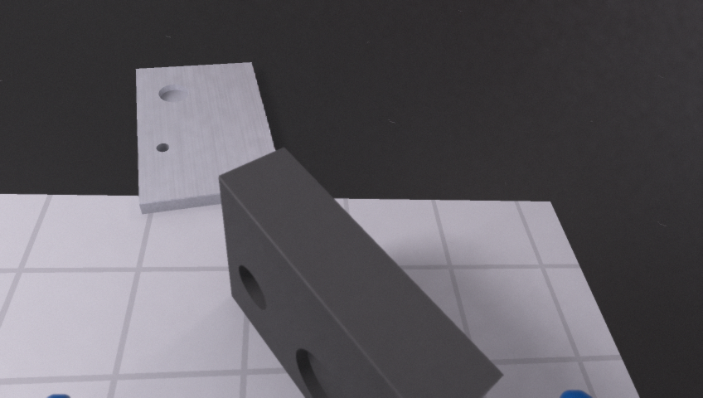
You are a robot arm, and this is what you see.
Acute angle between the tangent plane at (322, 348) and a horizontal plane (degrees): 90
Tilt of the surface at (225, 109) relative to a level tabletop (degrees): 0
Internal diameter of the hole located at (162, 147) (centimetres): 0.7
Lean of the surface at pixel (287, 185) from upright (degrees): 90
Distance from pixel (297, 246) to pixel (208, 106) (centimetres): 18.2
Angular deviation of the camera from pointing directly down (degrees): 41
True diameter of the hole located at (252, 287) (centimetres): 2.1
